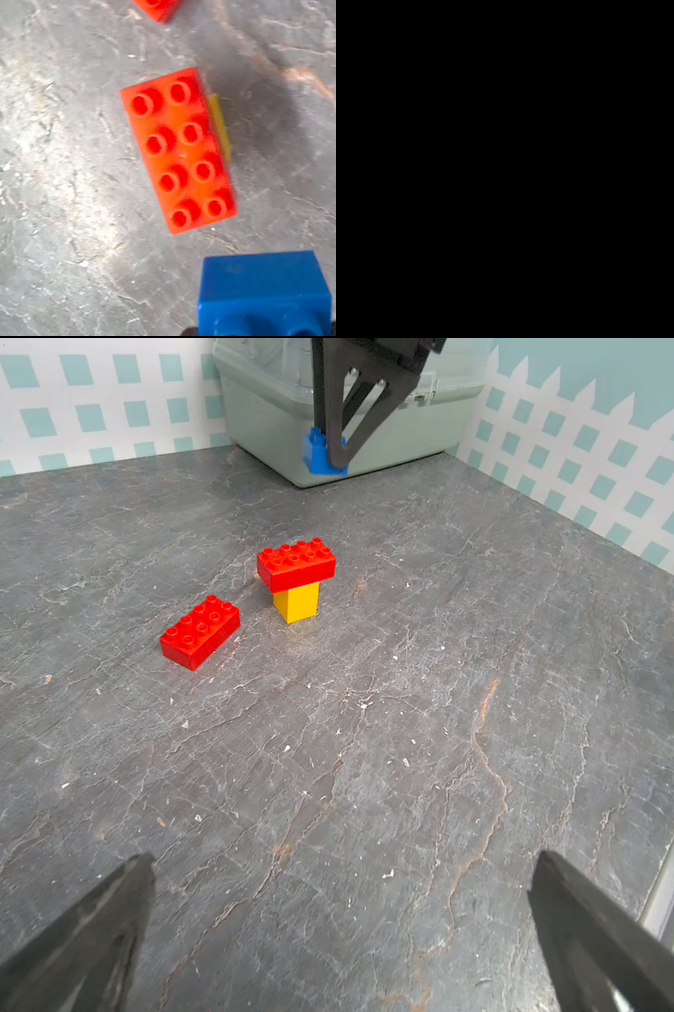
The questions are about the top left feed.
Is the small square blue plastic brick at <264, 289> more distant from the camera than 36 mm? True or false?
true

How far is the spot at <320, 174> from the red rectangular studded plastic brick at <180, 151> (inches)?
About 3.9 in.

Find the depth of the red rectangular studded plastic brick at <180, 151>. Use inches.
6.2 in or so.

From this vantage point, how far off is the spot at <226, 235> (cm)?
22.7 cm, roughly.

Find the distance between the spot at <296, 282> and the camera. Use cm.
Looks like 8.6 cm.

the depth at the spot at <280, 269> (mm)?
Approximately 92 mm.

